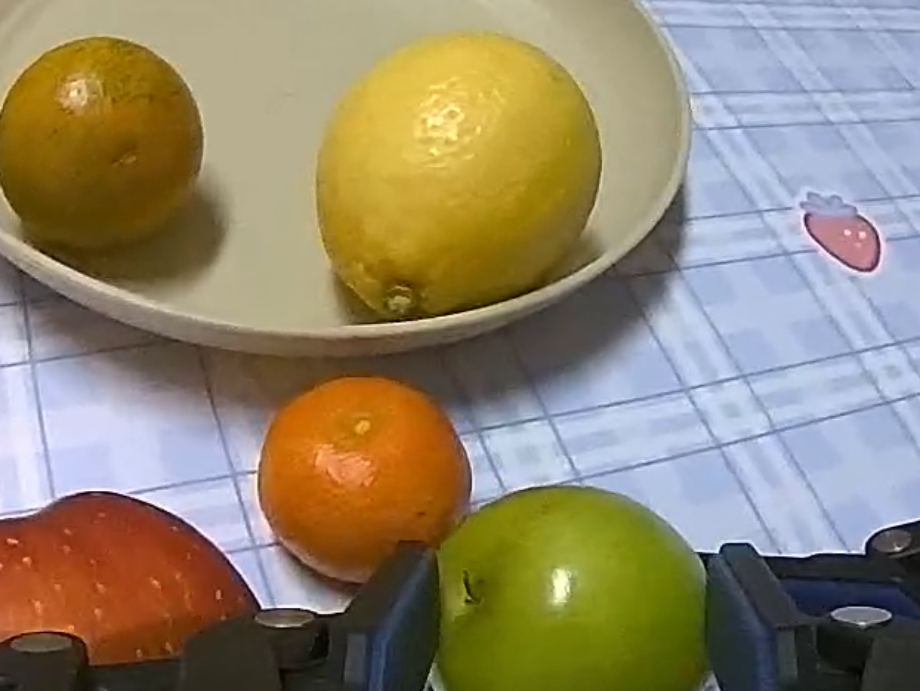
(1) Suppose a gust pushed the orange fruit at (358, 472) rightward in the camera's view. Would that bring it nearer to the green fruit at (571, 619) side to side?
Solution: yes
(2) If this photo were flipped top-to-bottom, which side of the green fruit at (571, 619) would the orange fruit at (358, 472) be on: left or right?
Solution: left
